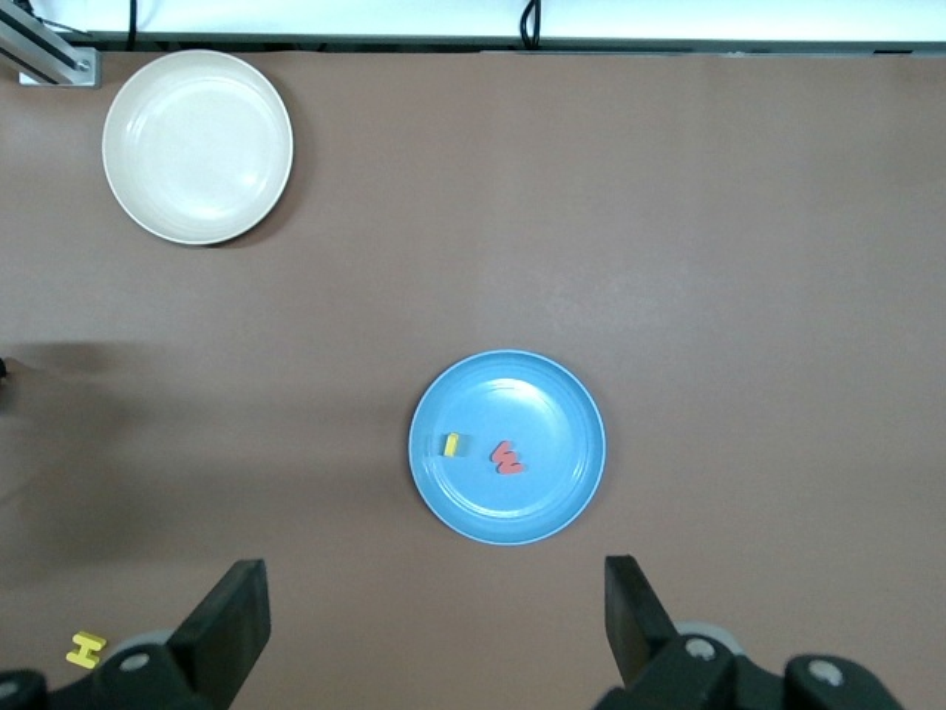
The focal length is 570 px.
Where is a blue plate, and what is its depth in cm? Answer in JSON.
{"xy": [507, 428], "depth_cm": 59.2}
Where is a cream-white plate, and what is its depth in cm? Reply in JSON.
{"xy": [198, 129], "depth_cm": 60.0}
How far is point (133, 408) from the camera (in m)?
0.609
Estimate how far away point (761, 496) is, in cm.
59.3
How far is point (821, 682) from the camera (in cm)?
9.3
